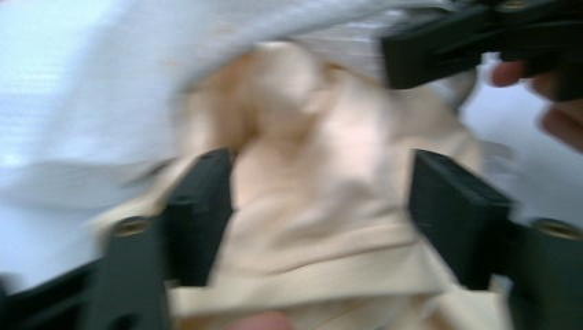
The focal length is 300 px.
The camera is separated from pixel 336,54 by 0.144 m.
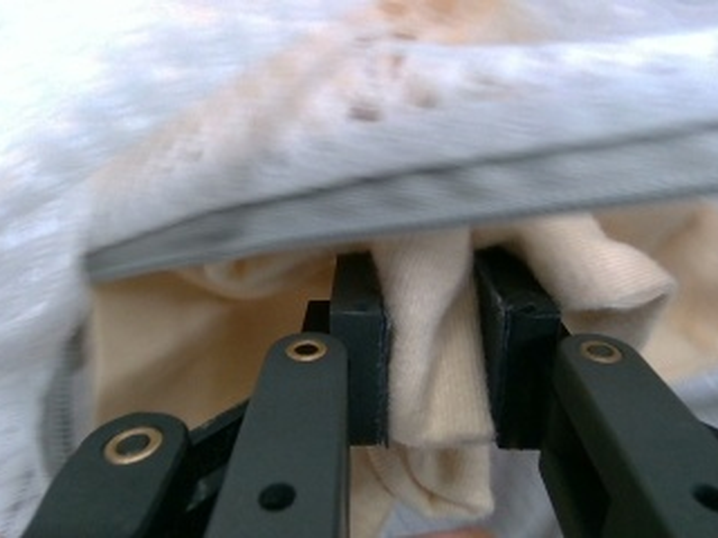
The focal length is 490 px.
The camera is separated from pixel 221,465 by 0.070 m.
